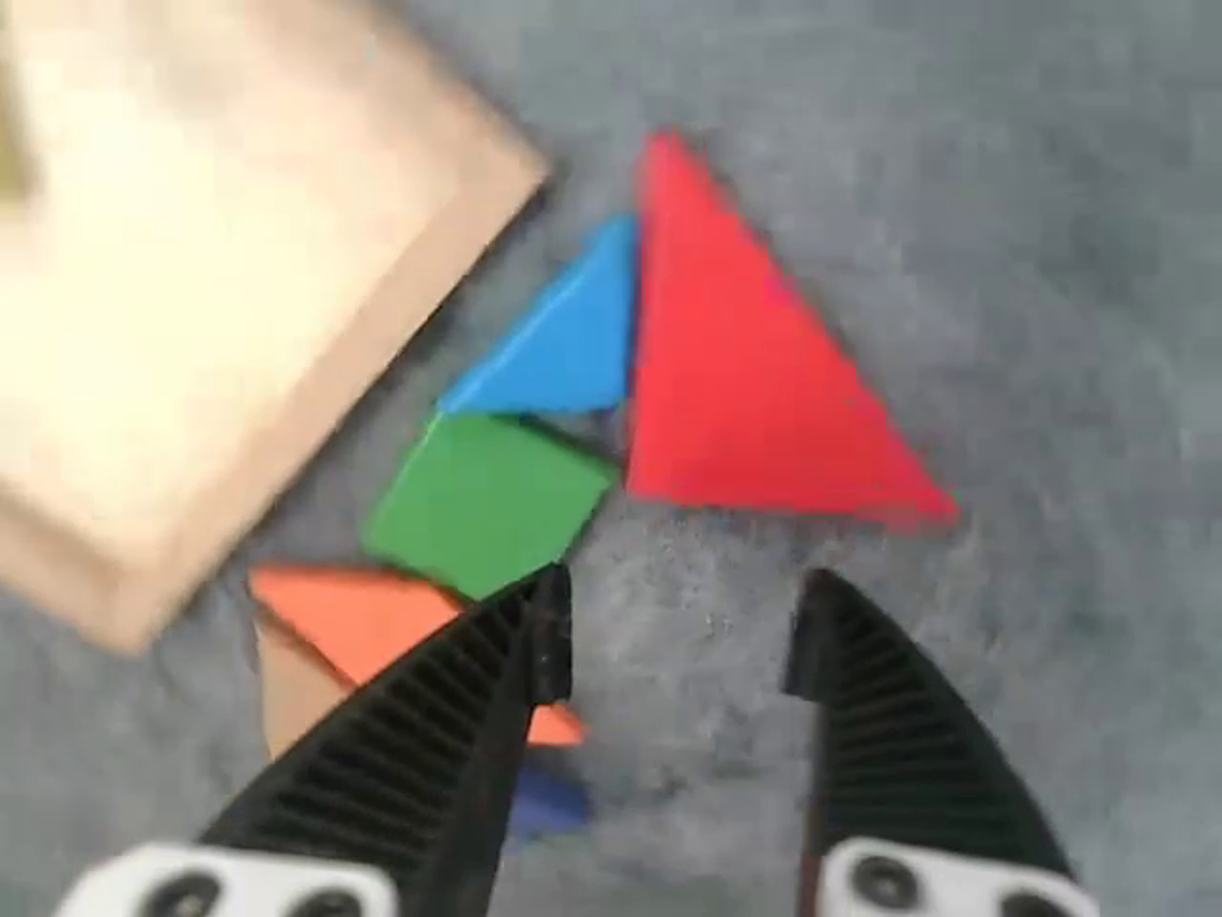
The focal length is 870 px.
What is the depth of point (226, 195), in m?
0.152
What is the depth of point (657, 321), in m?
0.161
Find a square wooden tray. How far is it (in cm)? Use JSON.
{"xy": [270, 182], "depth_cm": 15.3}
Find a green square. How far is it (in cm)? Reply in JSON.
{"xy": [489, 497], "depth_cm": 16.7}
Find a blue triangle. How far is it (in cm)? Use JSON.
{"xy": [562, 358], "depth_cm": 16.0}
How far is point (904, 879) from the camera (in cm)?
7.3
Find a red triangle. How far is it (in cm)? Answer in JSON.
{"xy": [753, 411], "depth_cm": 16.9}
